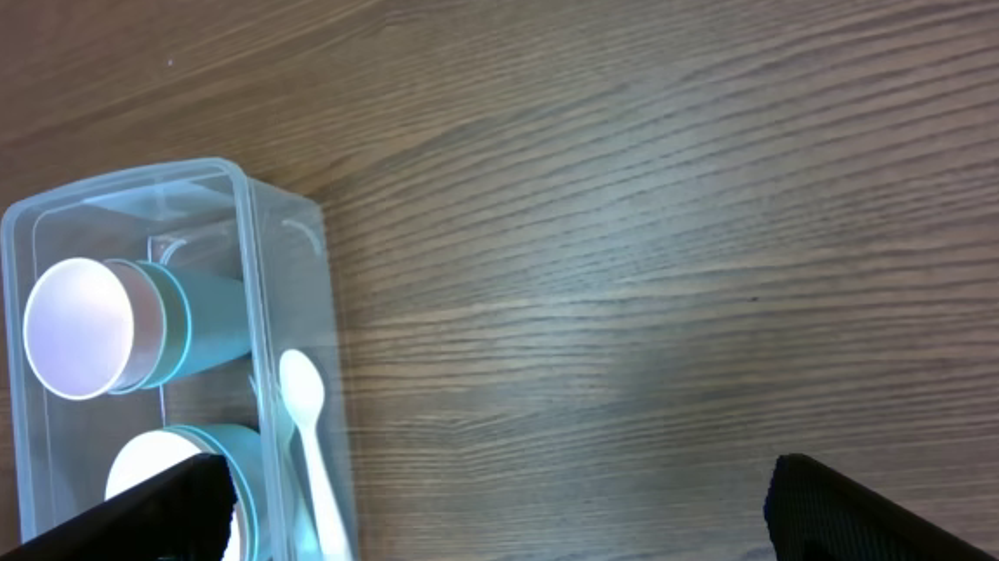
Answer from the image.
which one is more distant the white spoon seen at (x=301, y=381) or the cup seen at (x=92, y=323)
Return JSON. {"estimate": "white spoon"}
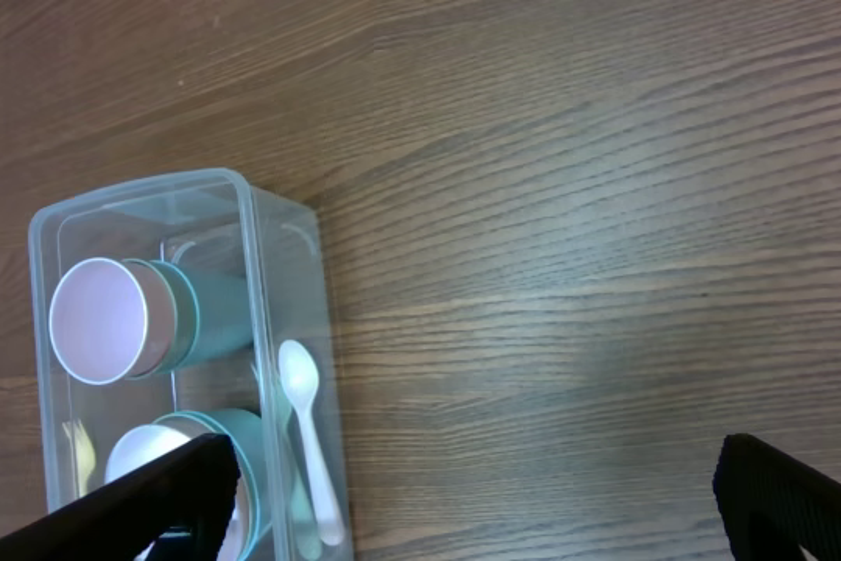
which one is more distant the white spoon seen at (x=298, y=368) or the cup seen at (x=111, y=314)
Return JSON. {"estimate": "white spoon"}
